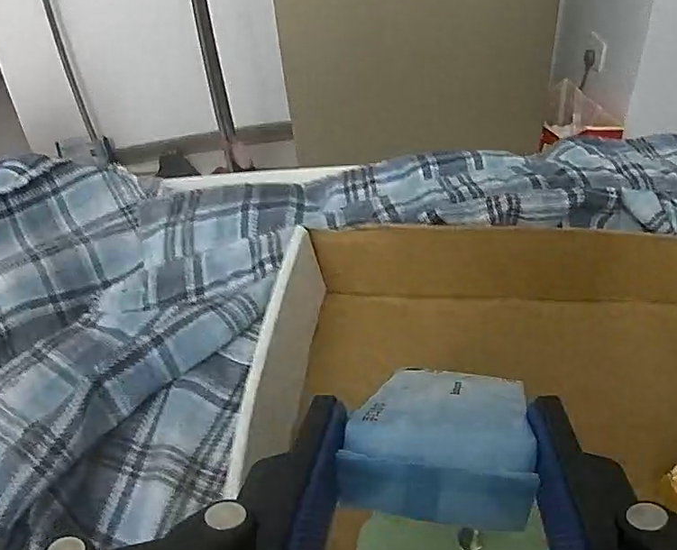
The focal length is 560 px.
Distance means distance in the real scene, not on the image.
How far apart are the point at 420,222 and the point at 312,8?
778mm

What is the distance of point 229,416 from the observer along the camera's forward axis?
0.217 meters

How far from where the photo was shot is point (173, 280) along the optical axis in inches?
10.40

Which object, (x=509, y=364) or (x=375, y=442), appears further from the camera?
(x=509, y=364)

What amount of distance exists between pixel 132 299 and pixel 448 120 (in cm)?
92.9

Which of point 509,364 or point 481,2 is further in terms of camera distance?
point 481,2

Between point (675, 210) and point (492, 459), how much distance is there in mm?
219

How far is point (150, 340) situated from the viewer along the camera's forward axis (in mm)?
225

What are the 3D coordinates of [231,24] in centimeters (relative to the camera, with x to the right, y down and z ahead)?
(-31.3, -66.8, 138.1)

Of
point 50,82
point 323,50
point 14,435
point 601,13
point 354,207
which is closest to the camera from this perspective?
point 14,435

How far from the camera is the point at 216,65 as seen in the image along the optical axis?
3.775ft

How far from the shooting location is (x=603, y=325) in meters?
0.223

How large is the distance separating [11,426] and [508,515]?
0.650 feet

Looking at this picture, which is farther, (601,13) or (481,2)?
(601,13)

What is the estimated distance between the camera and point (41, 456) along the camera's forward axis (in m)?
0.183

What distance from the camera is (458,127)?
1082mm

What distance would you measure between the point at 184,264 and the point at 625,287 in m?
0.210

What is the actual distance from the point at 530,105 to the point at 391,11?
358mm

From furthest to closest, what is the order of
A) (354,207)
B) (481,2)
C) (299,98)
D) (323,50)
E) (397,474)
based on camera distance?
1. (299,98)
2. (323,50)
3. (481,2)
4. (354,207)
5. (397,474)

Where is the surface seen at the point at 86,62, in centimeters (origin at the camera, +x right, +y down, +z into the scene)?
(-76.2, -60.1, 142.0)

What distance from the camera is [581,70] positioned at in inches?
52.63

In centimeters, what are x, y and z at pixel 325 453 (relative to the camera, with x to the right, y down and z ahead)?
(-0.3, 3.3, 10.1)

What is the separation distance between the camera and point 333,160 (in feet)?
3.731
